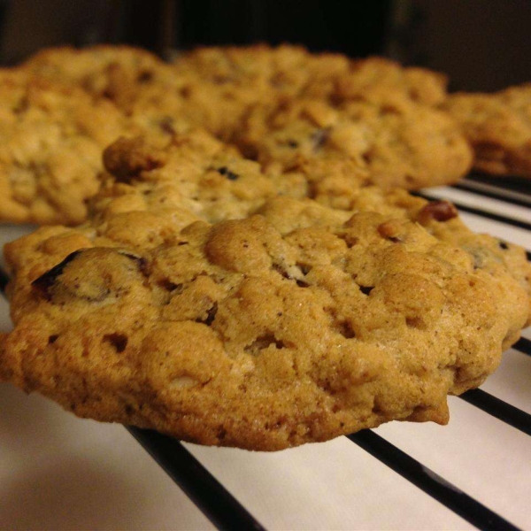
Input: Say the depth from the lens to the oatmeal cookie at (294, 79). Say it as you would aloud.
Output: Nine inches
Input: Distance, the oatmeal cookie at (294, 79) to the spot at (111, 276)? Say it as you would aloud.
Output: Four inches
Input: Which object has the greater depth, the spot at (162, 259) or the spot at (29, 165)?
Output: The spot at (29, 165)
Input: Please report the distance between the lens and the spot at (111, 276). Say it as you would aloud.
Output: Five inches
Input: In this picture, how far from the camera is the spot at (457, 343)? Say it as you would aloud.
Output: Five inches
